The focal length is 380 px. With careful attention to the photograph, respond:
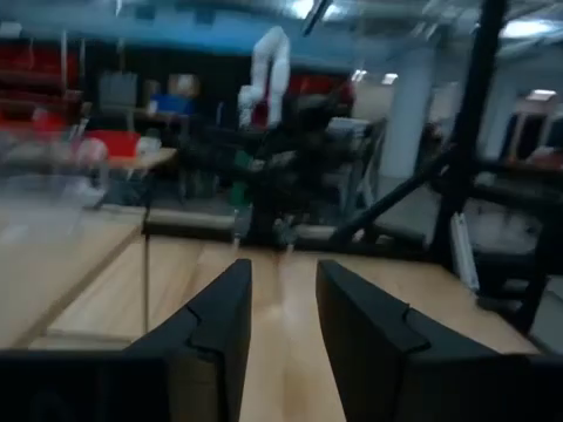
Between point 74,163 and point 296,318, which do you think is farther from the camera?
point 296,318

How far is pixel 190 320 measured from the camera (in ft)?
0.221

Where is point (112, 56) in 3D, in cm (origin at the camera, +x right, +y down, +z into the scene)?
(-193.0, -175.4, 418.6)

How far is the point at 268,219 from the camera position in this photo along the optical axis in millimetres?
773

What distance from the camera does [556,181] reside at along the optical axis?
786 mm

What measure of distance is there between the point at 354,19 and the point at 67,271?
17.240 ft

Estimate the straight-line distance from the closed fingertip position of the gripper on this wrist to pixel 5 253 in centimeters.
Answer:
24.7

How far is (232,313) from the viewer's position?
7.1 cm

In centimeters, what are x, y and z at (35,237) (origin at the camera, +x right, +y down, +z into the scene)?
(-19.7, 2.1, 29.0)

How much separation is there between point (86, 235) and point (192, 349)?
29.5cm

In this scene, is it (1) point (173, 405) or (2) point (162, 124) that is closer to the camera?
(1) point (173, 405)

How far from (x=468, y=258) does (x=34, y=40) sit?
493.6 centimetres

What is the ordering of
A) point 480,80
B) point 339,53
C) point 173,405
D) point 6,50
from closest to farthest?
point 173,405, point 480,80, point 6,50, point 339,53

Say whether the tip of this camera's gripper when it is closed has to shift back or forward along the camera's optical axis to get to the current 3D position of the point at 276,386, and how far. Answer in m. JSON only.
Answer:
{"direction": "forward", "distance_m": 0.272}

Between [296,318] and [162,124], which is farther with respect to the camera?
[162,124]

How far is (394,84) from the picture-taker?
16.235 ft

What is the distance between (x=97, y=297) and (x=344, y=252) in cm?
47.5

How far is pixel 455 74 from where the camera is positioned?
16.424 ft

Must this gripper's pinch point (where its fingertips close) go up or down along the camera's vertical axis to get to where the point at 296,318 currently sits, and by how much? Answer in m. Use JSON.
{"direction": "down", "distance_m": 0.126}

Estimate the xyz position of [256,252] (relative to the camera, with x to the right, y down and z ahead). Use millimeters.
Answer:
(-50, 81, 733)

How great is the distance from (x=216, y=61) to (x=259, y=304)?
4371 millimetres

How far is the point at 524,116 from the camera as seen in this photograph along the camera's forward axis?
16.558 feet

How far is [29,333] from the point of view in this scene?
0.182 m

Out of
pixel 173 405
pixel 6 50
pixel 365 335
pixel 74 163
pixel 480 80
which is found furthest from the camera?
pixel 6 50

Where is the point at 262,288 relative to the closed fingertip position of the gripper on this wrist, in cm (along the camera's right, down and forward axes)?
(-3.4, 10.1, 48.0)

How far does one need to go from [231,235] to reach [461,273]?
44.5 centimetres

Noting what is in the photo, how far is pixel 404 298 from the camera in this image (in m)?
0.623
